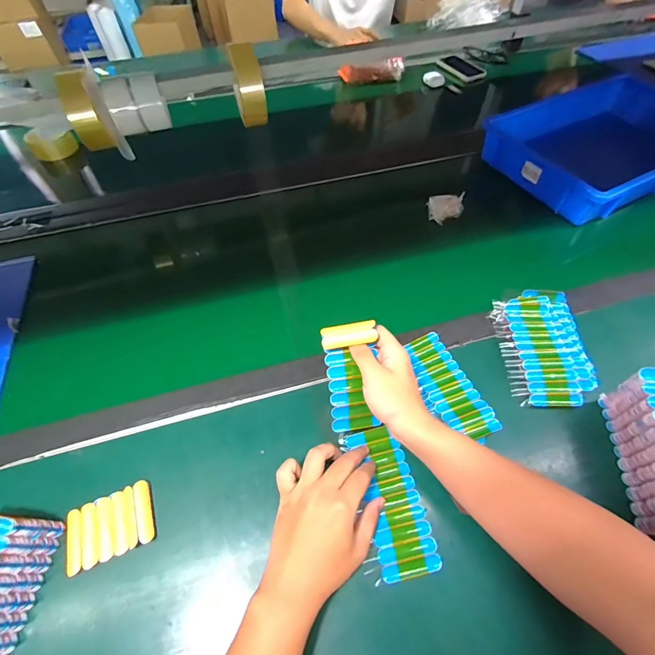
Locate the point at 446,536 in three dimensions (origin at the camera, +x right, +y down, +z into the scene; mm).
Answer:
(127, 223, 377)

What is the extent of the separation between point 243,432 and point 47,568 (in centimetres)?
22.9

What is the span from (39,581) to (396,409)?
398 mm

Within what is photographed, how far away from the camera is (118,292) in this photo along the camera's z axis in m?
0.724

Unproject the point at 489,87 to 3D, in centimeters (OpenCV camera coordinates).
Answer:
(53.1, -79.0, 116.3)

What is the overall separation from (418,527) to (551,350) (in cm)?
29.5

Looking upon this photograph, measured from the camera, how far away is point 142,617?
0.343 m

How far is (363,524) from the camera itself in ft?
1.186

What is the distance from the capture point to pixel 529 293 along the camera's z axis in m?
0.534

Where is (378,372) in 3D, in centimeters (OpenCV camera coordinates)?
(5.5, 4.8, 37.8)

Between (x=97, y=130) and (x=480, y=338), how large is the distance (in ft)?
2.268

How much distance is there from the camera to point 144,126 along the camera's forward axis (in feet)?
1.997

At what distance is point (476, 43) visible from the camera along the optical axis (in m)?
1.092

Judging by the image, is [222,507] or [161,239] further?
[161,239]

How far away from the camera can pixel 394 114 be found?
4.636 feet

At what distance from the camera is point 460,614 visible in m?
0.343

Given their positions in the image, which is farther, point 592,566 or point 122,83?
point 122,83

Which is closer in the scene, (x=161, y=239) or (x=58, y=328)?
(x=58, y=328)

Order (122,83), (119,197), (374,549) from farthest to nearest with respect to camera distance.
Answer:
(119,197), (122,83), (374,549)

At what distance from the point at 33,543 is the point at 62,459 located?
85 mm

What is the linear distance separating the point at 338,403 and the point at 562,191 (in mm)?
575

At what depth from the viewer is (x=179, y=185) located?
0.762 metres

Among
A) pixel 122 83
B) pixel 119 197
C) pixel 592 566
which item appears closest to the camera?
pixel 592 566
